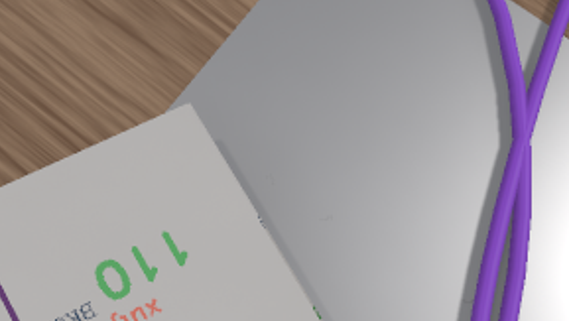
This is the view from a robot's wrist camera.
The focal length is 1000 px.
what depth is the surface at (546,162) at
=> 35.0 cm.
How far away does the surface at (426,138) sit from the point where this was shot?
=> 34.4 cm.
Camera-to-surface at (483,268) range?
=> 32.3 cm.
The surface at (73,62) — depth?
=> 32.8 cm.
Distance of the surface at (483,268) relative to the surface at (73,62)?
=> 14.9 cm.
